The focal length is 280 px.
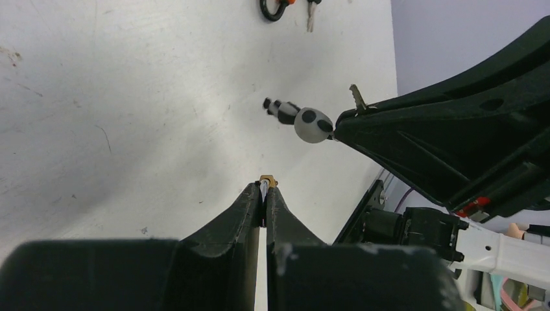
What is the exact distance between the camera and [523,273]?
1.168 ft

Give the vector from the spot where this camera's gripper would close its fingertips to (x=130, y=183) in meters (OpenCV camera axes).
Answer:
(-0.091, -0.001, 0.038)

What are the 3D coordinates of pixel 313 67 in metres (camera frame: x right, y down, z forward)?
(0.049, -0.113, 0.345)

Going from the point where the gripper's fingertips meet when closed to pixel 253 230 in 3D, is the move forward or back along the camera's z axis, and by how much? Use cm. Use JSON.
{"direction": "back", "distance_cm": 3.9}

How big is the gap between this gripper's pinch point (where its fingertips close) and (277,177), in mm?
162

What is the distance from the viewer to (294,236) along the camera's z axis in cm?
8.1

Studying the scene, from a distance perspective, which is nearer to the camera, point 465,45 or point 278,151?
point 278,151

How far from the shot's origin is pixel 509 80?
14.5 centimetres

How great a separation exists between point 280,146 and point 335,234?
0.673ft

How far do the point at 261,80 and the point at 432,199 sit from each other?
182 millimetres

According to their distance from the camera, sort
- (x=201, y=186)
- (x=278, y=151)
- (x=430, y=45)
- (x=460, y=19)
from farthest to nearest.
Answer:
(x=430, y=45) > (x=460, y=19) > (x=278, y=151) > (x=201, y=186)

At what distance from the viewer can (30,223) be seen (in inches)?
5.83

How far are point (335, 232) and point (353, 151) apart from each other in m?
0.132

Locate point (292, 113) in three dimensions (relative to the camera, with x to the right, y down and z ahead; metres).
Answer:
(0.013, -0.032, 0.199)

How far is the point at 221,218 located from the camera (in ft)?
0.319

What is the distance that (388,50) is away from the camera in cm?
54.2

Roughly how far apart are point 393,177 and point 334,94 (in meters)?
0.316

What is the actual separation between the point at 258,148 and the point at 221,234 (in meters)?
0.203

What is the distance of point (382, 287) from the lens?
3.0 cm

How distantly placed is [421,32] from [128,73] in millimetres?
590

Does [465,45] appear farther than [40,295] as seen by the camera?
Yes

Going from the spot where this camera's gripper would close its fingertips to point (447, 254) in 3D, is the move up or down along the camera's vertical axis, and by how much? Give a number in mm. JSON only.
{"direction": "down", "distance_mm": 118}

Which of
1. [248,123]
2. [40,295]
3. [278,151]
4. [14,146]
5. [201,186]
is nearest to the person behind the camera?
[40,295]

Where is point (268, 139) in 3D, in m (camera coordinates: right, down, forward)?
(-0.005, -0.020, 0.293)

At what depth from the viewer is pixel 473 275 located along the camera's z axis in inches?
88.71

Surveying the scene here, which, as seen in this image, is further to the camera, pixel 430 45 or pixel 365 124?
pixel 430 45

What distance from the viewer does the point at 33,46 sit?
14.2 centimetres
